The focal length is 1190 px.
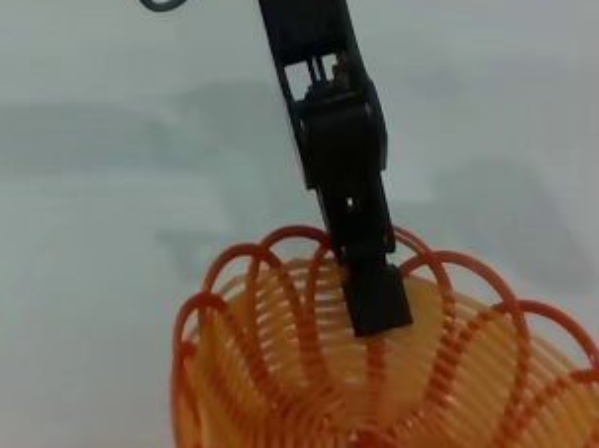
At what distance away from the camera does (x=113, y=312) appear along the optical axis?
1.435 feet

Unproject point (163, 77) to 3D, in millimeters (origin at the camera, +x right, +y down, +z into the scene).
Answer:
(-68, -73, 589)

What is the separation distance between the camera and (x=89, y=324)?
16.93 inches

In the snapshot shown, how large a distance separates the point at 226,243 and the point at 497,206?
13.2 cm

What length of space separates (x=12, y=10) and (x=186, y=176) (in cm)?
17.4

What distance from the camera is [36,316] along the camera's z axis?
42.8 centimetres

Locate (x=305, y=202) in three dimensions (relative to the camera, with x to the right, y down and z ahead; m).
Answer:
(0.003, -0.009, 0.519)

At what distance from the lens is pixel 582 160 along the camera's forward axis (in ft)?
1.933

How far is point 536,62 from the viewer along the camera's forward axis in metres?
0.673

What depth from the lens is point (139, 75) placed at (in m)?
0.587

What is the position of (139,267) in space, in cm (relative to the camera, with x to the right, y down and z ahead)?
(-6.2, 1.7, 46.2)

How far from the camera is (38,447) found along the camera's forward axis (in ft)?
1.237

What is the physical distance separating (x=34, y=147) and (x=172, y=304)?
0.393ft

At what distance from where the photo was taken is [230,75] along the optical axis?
60.2cm

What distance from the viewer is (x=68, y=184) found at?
50.0cm
